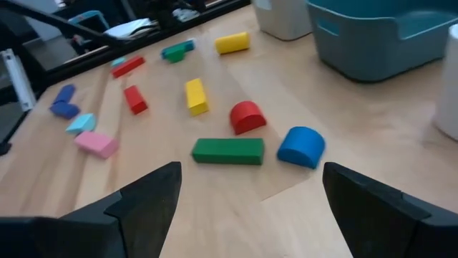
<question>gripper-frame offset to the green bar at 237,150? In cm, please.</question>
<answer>Using the gripper's own axes, the move from the fingertips to the green bar at 237,150 is 0.3 centimetres to the left, 4.3 centimetres down and 10.9 centimetres forward.</answer>
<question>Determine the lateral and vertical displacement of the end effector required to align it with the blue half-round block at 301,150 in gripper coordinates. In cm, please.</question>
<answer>Go 5.1 centimetres to the right and 3.0 centimetres down.</answer>
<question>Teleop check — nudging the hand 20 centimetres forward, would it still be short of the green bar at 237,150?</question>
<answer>no</answer>
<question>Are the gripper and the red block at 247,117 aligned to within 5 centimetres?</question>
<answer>yes</answer>
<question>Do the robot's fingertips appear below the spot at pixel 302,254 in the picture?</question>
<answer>No.</answer>
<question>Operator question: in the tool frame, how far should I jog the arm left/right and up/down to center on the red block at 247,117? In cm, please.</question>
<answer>Aligning the claw with the red block at 247,117 in the gripper frame takes 0.8 centimetres to the right and 2.1 centimetres down.</answer>
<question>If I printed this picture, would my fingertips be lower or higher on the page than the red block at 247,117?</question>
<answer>In the picture, the fingertips appear lower than the red block at 247,117.</answer>
